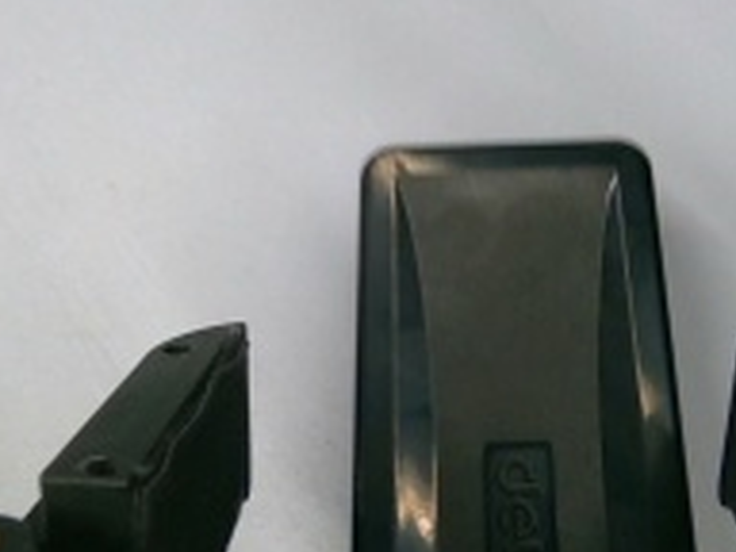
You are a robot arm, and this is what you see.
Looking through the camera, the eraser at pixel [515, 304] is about 13 cm away.
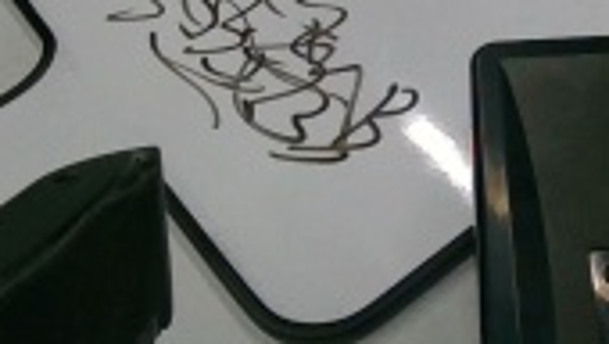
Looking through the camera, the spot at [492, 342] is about 13 cm away.
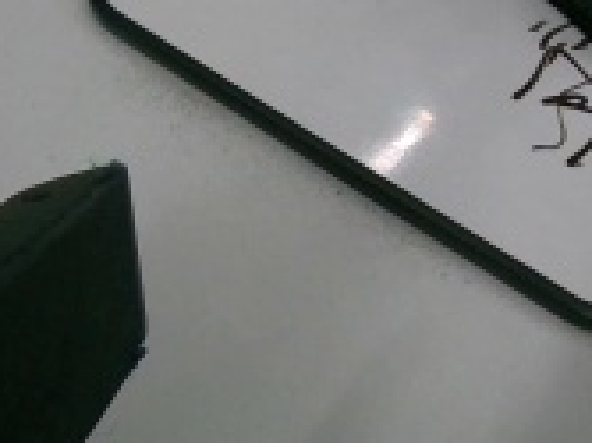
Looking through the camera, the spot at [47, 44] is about 19 cm away.
